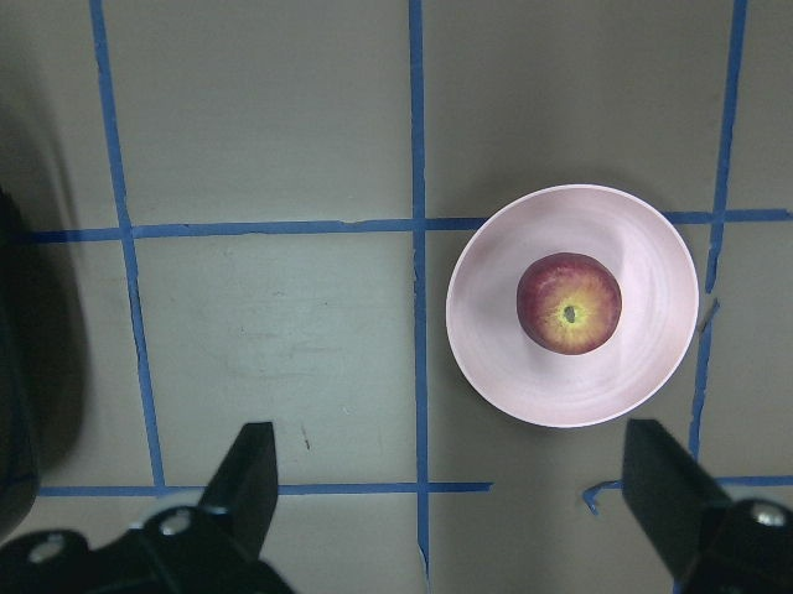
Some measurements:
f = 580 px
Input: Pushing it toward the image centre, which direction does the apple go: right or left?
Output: Left.
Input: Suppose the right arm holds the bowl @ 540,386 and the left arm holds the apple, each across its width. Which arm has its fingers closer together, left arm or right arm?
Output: Left arm.
